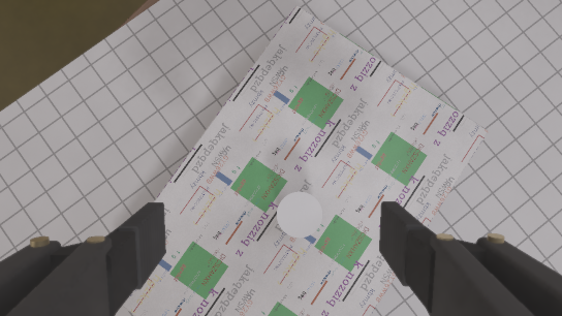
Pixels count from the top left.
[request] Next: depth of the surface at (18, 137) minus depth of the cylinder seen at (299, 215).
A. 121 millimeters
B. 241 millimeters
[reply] A
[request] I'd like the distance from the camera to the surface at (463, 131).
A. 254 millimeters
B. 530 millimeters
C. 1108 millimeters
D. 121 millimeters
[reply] A
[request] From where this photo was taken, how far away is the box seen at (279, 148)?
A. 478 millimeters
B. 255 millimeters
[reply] B
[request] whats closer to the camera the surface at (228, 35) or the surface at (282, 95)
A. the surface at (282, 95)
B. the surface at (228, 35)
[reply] A
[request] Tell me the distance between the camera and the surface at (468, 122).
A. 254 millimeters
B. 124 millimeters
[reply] A
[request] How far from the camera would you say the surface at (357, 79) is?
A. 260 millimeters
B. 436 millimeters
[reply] A
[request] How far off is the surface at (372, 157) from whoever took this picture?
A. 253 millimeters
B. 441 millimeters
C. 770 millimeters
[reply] A
